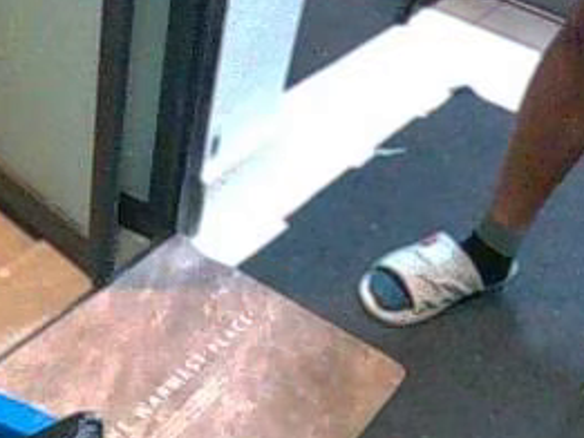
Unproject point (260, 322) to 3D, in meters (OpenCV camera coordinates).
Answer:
(-0.042, 0.139, 1.197)

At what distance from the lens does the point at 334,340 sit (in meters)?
1.20

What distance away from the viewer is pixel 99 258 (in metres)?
1.18

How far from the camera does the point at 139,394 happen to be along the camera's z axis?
1.06 meters

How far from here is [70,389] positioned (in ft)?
3.43

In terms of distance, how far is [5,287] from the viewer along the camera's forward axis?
1.18 m

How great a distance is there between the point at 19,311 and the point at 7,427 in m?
0.86

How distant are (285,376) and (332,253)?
0.27 m

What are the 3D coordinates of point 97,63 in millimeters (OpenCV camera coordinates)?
(-226, -176, 1069)

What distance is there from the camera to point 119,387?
1.06 meters

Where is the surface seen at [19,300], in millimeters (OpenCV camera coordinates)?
(-354, 107, 1162)

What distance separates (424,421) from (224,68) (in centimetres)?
51.4

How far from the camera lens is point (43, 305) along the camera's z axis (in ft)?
3.82

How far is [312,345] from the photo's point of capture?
1180mm

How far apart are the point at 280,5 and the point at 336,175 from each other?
0.34 metres

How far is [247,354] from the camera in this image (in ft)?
3.76

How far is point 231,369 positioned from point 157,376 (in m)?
0.09
